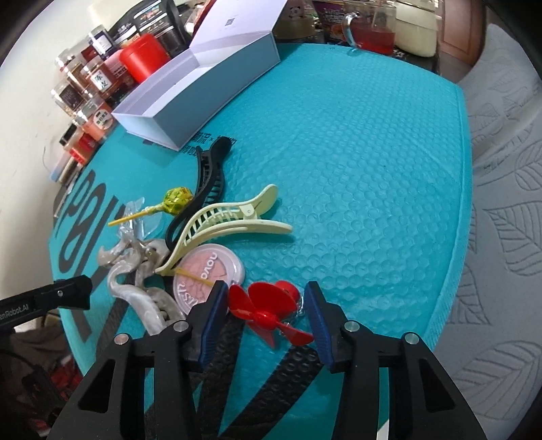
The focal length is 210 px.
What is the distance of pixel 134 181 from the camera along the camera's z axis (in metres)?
0.225

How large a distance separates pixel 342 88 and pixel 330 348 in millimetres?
246

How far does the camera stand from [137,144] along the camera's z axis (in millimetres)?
267

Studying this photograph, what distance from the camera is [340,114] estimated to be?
17.1cm

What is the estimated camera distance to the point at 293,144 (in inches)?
6.79

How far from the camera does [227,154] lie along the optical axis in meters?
0.190

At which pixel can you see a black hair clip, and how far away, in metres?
[206,176], 0.163 metres

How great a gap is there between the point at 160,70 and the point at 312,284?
0.458 m

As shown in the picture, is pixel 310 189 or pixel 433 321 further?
pixel 310 189

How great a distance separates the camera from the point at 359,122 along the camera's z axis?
0.161 meters

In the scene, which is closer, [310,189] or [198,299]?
[198,299]

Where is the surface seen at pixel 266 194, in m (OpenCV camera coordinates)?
(0.000, -0.025, 0.140)

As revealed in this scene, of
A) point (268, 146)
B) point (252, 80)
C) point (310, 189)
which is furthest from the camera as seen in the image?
point (252, 80)

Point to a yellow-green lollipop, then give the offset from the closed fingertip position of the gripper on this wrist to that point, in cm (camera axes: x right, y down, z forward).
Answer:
(178, 200), offset (-7.2, -6.1, 2.6)

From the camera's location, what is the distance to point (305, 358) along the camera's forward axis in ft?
0.356

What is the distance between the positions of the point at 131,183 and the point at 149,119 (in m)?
0.092

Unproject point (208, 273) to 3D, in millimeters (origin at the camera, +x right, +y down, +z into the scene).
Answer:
(-39, 29, 135)

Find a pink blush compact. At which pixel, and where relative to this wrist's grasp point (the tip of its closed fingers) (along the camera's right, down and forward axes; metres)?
[206,274], offset (-0.042, -0.007, 0.006)

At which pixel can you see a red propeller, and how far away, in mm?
(267,311), 101 mm

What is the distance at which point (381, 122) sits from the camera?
15.4 centimetres

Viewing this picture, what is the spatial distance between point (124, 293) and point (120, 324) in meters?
0.070
